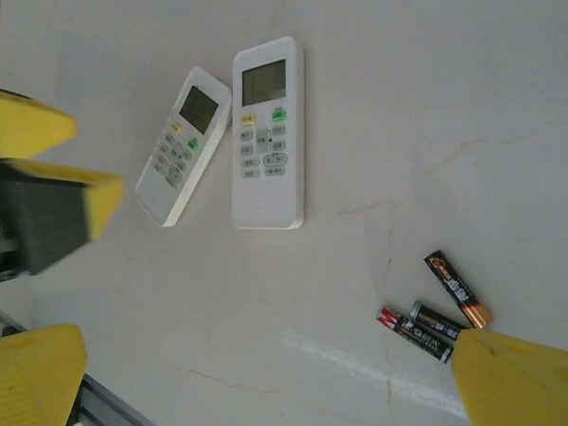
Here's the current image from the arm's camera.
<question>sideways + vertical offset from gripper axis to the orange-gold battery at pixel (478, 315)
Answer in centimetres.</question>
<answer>right: 11 cm; down: 6 cm</answer>
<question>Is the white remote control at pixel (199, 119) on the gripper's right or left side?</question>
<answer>left</answer>
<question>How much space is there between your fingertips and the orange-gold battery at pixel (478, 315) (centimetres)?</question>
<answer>14 cm</answer>
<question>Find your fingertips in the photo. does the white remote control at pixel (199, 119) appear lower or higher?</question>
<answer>higher</answer>
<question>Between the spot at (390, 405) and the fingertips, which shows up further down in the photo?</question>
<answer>the spot at (390, 405)</answer>
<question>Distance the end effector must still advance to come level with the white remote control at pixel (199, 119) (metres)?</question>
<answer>0.23 m</answer>
